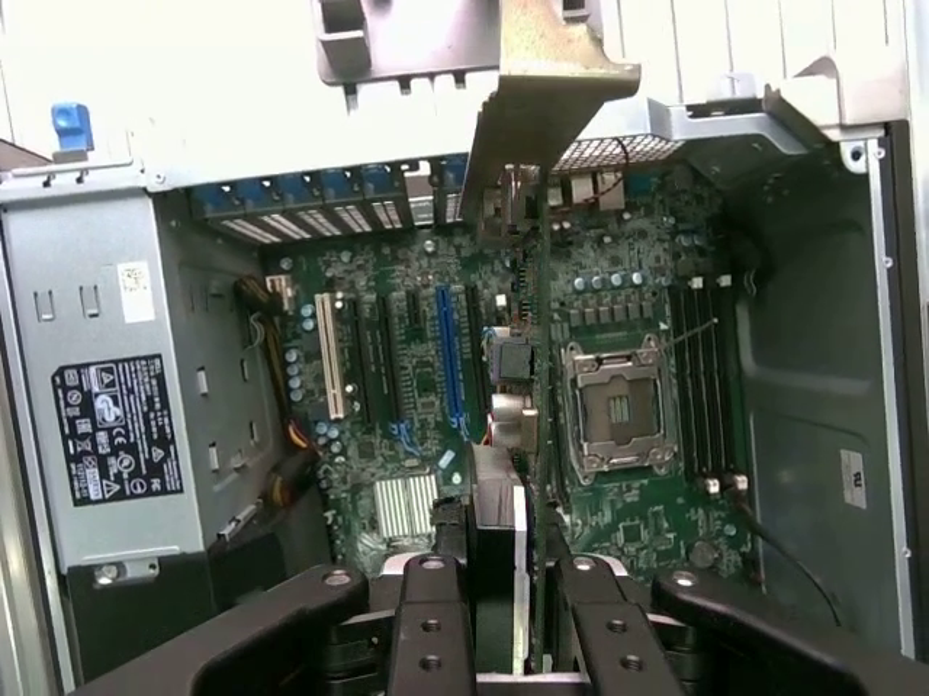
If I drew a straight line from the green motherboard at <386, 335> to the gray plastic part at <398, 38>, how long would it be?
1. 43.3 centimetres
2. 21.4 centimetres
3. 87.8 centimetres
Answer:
2
